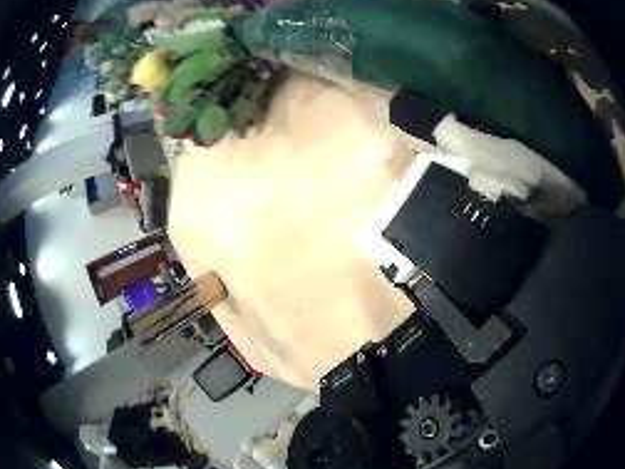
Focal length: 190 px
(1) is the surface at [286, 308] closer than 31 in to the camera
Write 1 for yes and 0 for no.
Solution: 1
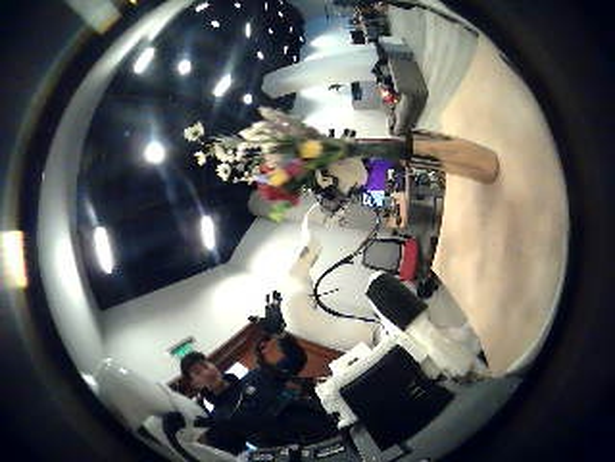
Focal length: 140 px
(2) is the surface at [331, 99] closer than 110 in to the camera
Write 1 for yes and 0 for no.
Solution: 0
